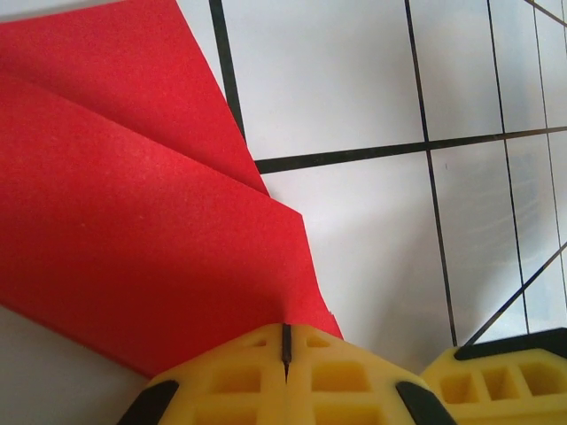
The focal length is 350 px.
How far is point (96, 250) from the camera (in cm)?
6.4
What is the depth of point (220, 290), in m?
0.080
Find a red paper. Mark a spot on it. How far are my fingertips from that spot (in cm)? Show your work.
Where the fingertips would meet: at (287, 342), depth ≈ 9.4 cm
Red paper: at (146, 256), depth ≈ 6.9 cm
Ahead = object depth - fingertip depth = 6.9 - 9.4 = -2.5 cm
Right of the fingertips ≈ -2.8 cm
Down from the fingertips ≈ -2.6 cm
Distance = √(ahead² + right² + down²) = √((-2.5)² + (-2.8)² + (-2.6)²) = 4.6 cm
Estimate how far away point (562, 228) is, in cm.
29.9
